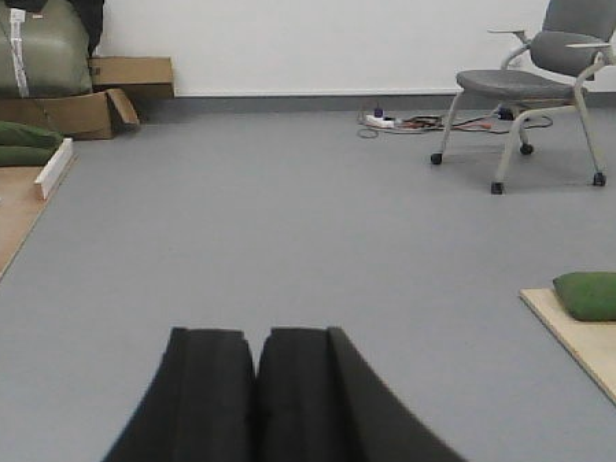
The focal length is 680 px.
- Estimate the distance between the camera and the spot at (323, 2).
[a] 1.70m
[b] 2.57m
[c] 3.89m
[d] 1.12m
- c
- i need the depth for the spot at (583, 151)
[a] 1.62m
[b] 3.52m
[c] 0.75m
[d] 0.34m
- b
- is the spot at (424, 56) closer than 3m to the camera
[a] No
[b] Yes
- a
